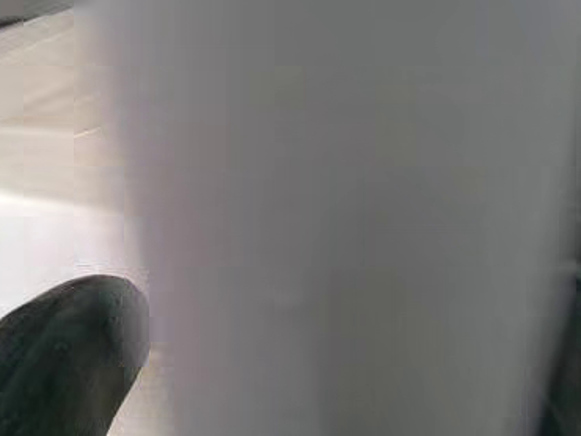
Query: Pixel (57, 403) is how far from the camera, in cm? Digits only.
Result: 7.0
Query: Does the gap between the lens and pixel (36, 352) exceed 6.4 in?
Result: No
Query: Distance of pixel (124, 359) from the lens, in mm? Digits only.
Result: 90
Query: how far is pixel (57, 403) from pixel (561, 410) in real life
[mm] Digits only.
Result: 58
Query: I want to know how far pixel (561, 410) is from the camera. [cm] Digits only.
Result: 7.5
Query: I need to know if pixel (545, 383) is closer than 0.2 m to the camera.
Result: Yes
